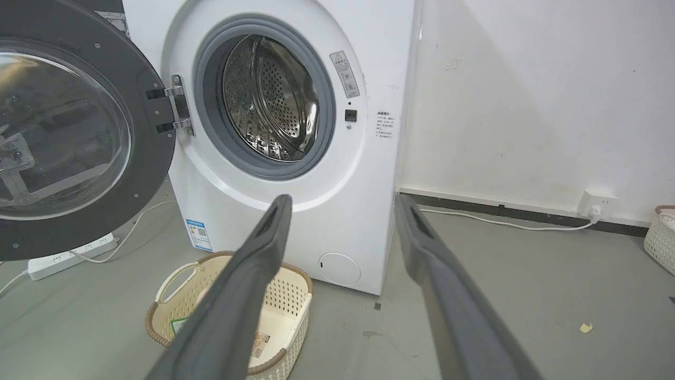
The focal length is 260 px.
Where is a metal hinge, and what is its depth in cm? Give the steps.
Position in the image: (174, 93)
Edge pixels: (171, 78), (183, 130)
Apparent span = √((183 − 171)² + (130 − 78)²) = 53 px
Actual span ≈ 11.8 cm
Depth = focal length × actual span ÷ apparent span = 260 × 11.8 ÷ 53 = 57.9 cm
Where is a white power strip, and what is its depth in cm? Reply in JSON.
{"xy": [57, 263], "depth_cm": 76.3}
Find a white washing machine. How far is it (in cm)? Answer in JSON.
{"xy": [266, 102], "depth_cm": 81.5}
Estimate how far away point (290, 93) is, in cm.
86.4
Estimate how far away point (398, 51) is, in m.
0.404
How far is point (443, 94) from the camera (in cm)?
89.3
